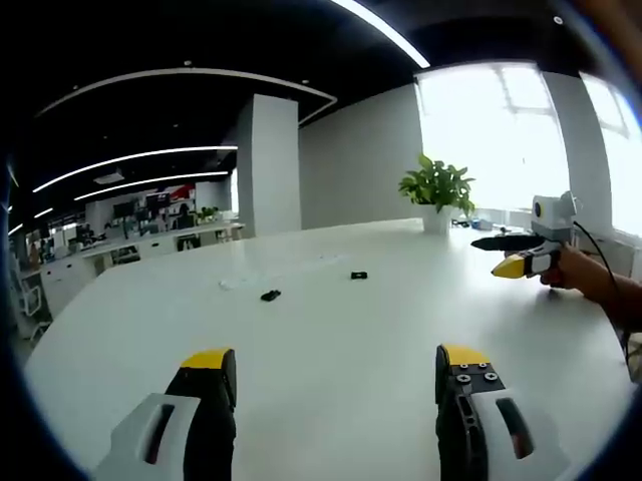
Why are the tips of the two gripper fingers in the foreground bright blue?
The tips of the gripper fingers are yellow, not blue.
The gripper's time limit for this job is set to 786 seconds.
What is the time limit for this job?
The time limit for this job is 786 seconds.
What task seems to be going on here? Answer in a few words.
Picking up small tabletop objects
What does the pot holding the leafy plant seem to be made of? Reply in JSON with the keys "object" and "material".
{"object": "plant pot", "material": "ceramic or plastic"}
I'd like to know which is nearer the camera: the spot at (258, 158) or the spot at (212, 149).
the spot at (258, 158)
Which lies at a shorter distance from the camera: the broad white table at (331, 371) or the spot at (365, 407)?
the spot at (365, 407)
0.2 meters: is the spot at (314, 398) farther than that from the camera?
nope
